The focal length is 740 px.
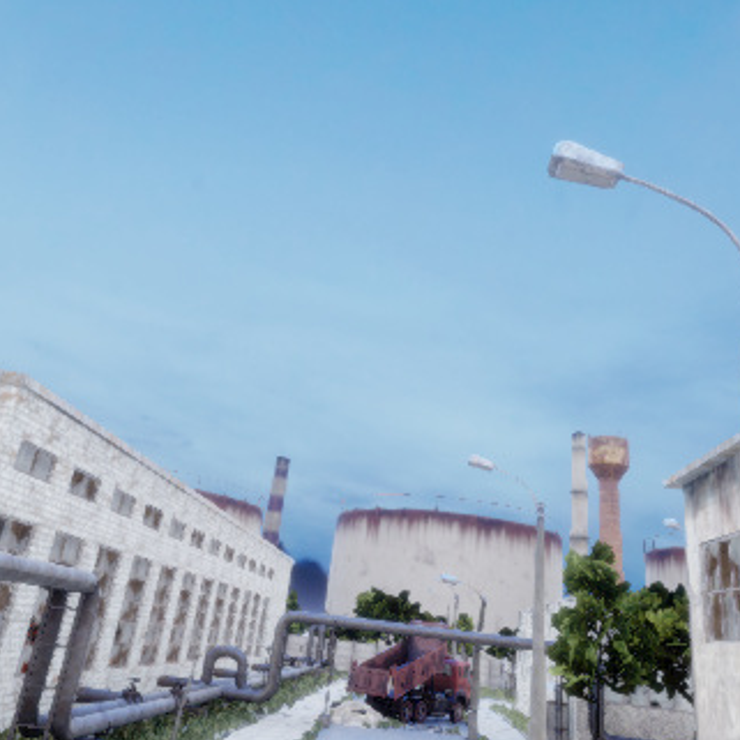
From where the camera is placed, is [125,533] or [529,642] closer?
[125,533]

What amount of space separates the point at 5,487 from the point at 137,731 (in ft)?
41.8

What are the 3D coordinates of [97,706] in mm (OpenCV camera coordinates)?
(-9659, 11740, 28128)

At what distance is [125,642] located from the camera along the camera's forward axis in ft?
134

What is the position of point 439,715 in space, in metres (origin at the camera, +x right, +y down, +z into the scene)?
(4.94, 23.79, 54.96)

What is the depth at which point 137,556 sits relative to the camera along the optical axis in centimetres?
3949

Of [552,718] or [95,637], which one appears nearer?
[95,637]

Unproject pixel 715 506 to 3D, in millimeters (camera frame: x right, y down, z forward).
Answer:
(9640, 3638, 20901)

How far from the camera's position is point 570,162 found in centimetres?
875

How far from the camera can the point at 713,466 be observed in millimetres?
21073

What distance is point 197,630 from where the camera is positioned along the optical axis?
53746 millimetres

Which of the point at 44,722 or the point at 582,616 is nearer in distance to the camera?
the point at 44,722

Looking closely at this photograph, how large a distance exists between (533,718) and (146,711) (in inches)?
609

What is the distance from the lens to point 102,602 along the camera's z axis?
1459 inches

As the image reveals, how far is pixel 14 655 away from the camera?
28.4 m

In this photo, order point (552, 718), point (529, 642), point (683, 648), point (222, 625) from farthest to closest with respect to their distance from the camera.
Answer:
point (222, 625), point (552, 718), point (529, 642), point (683, 648)

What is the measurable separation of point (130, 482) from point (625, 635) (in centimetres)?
2506

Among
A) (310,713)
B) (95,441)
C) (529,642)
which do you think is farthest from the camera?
(310,713)

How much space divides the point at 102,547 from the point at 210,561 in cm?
1850

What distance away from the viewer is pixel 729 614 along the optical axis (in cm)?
2214

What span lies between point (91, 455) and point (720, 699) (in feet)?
81.2

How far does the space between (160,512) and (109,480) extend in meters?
7.91

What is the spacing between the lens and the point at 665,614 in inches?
1425
